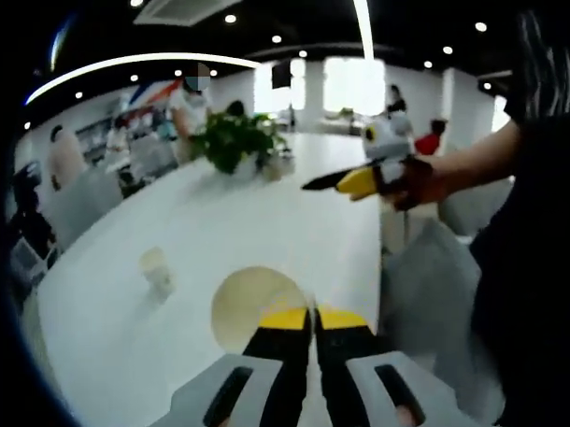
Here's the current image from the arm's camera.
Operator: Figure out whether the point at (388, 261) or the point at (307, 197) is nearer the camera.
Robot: The point at (388, 261)
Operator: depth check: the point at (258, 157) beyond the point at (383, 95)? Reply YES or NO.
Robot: NO
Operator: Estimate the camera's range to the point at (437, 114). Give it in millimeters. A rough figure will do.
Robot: About 3566 millimeters
